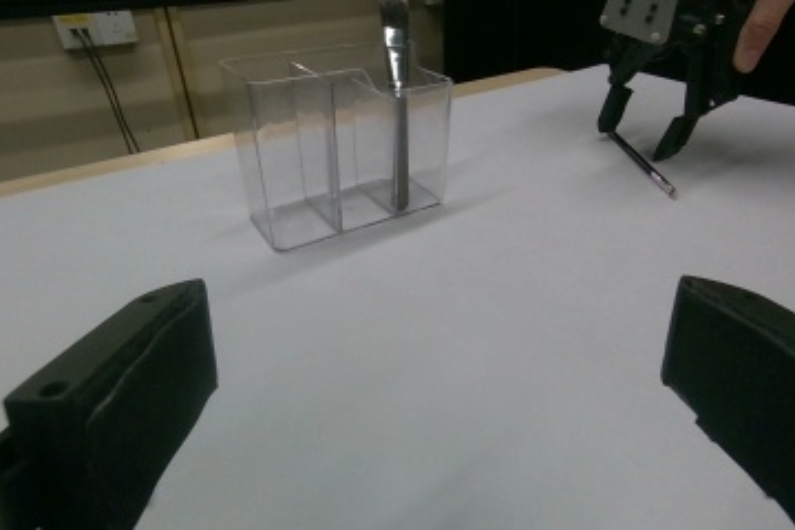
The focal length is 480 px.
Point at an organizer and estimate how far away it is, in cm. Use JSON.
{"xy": [314, 113], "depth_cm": 25.5}
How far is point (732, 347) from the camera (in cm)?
7.3
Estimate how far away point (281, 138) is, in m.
0.254
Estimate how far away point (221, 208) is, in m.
0.337
